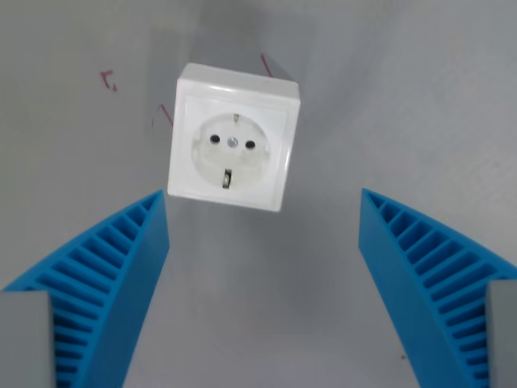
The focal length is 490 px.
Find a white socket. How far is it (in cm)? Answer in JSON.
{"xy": [236, 119], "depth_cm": 24.3}
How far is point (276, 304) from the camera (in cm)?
33.9
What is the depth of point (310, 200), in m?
0.308
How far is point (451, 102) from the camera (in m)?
0.284
